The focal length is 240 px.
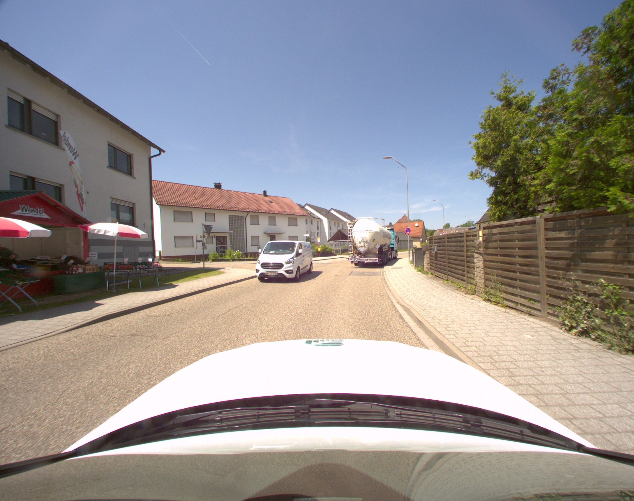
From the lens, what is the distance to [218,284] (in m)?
9.37

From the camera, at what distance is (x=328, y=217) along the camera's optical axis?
192 feet

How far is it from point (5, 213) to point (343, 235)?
1754 inches

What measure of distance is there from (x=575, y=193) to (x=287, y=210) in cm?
3339

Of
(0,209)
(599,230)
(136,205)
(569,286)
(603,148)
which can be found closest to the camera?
(603,148)

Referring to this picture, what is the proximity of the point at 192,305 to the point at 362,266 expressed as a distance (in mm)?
14276

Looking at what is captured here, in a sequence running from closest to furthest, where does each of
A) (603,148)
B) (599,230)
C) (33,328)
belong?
(603,148) < (599,230) < (33,328)

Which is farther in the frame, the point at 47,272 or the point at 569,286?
the point at 47,272

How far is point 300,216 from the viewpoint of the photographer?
1445 inches

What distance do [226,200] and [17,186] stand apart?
2227 cm

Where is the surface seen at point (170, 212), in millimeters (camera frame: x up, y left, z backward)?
(3792, 16021, -25195)

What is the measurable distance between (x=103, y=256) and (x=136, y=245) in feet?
7.35

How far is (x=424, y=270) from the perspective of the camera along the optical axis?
41.7 ft

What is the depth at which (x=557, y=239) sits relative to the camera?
12.7ft

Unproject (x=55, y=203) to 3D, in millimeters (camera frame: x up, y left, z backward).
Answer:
(1380, 8123, -7256)

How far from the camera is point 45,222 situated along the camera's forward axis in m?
6.41

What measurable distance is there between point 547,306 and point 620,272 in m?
1.25

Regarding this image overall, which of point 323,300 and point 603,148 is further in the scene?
point 323,300

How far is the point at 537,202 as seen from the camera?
420 centimetres

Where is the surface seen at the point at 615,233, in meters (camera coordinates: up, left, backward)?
(0.20, -3.78, -3.05)

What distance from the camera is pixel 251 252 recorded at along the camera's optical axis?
31.3 metres

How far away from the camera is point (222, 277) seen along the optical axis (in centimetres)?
1165

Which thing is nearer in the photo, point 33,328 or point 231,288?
point 33,328
